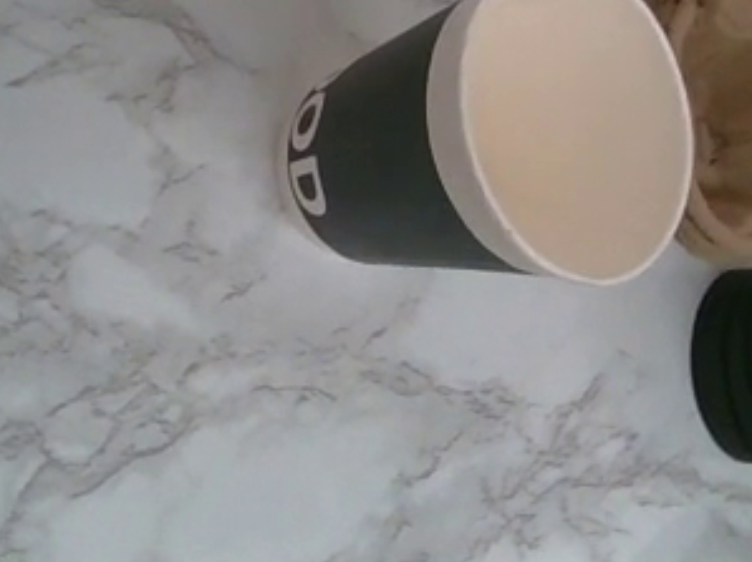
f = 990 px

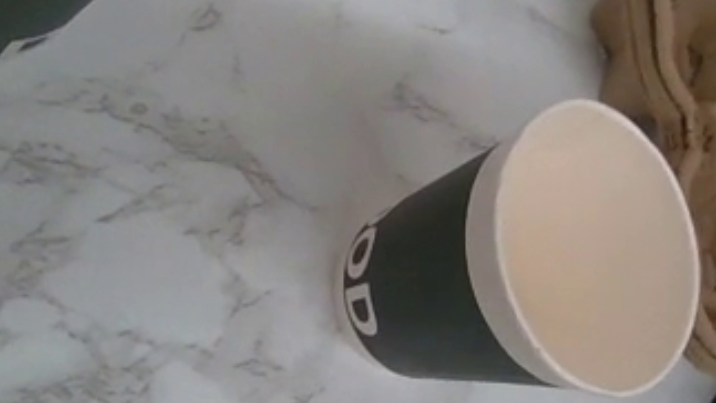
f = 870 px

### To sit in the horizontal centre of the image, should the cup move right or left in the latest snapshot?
Left

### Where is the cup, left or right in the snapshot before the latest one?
Right

